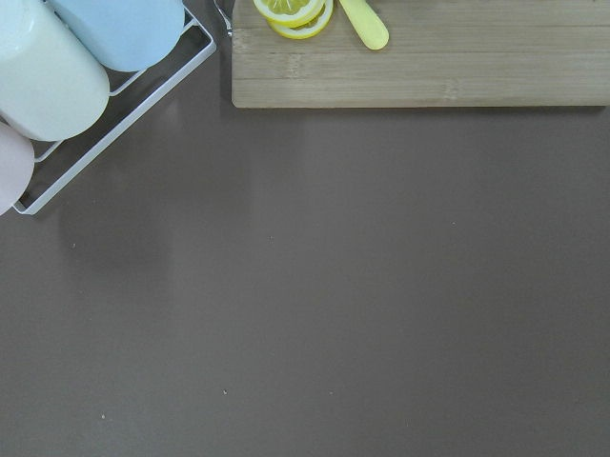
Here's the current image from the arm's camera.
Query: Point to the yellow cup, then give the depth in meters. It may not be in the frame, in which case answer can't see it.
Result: can't see it
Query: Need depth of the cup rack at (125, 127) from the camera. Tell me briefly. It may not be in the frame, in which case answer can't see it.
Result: The camera is 0.396 m from the cup rack at (125, 127).
